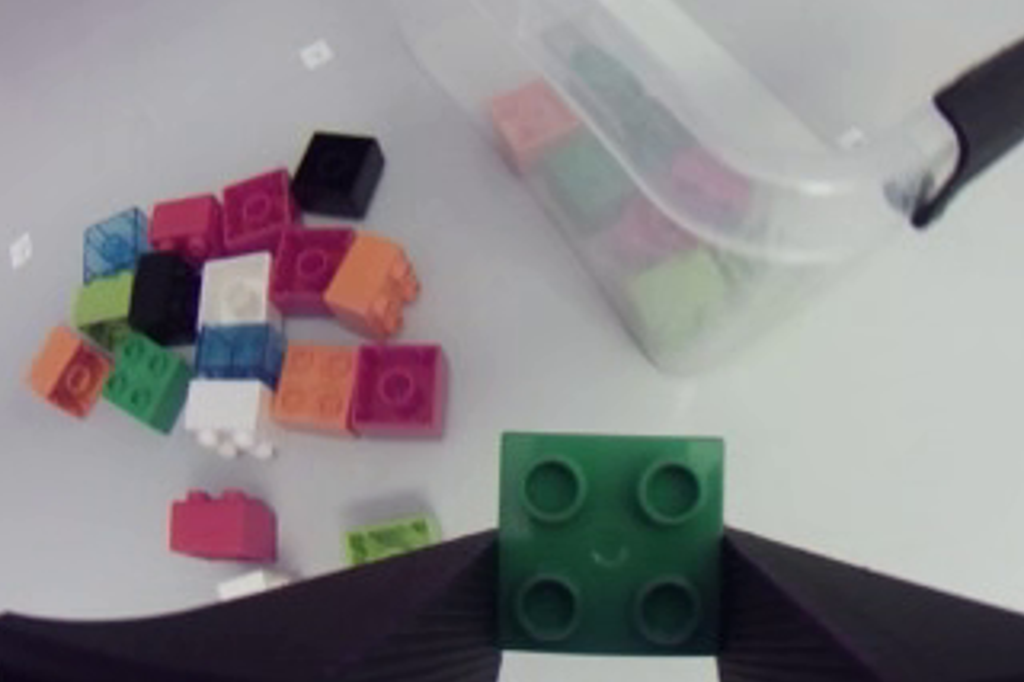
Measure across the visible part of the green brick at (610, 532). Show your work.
Physical size ≈ 2.9 cm
Endpoints: (608, 655), (613, 437)
Apparent size = √((613 − 608)² + (655 − 437)²) = 218 px
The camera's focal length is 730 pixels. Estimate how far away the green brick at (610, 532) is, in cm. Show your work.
Distance = focal length × physical size / apparent size = 730 × 2.9 / 218 = 9.7 cm
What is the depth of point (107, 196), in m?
0.31
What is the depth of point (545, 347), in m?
0.29
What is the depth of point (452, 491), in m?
0.26
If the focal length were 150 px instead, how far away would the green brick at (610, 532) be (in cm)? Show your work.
Distance = focal length × physical size / apparent size = 150 × 2.9 / 218 = 2.0 cm
